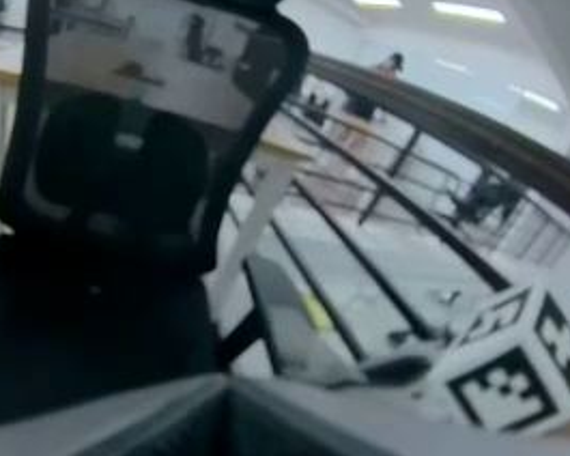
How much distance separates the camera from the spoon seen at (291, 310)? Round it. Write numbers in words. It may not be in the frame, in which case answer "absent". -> absent
What's nearer the camera in this picture, the chair seen at (117, 164) or the spot at pixel (437, 37)? It may not be in the frame, in which case answer "absent". -> The chair seen at (117, 164)
